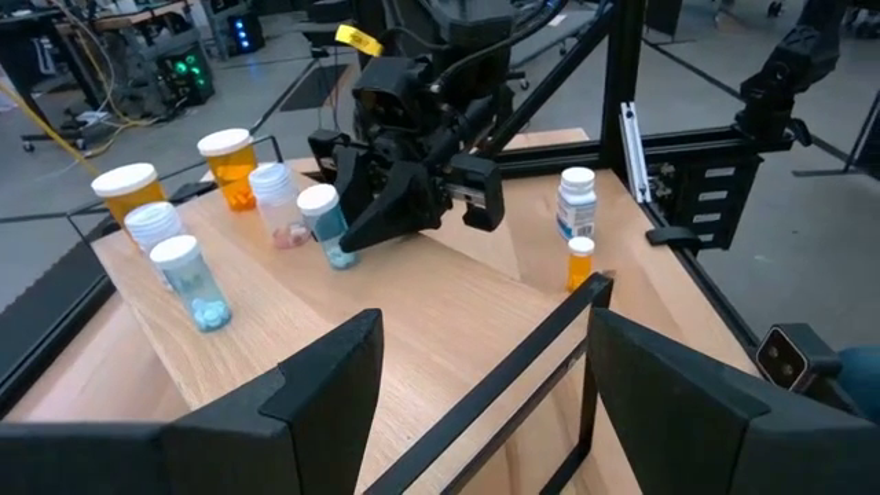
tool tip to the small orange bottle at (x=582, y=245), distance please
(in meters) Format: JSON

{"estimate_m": 0.382}

